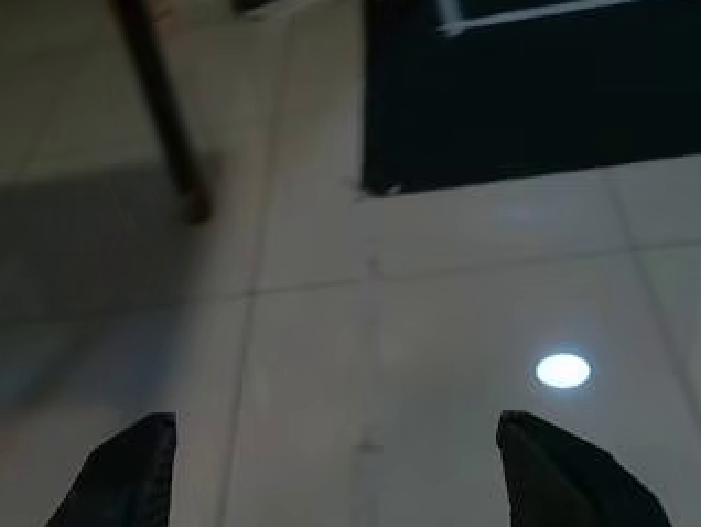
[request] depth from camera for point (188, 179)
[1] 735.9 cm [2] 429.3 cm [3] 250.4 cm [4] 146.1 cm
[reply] 4
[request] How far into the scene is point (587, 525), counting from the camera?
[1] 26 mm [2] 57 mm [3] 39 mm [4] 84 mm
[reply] 4
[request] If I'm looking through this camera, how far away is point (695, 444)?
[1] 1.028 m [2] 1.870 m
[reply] 1
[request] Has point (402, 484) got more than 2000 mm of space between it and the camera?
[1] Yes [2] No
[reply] 2
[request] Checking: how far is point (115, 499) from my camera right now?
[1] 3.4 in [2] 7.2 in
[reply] 1
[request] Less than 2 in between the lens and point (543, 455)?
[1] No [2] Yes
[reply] 1
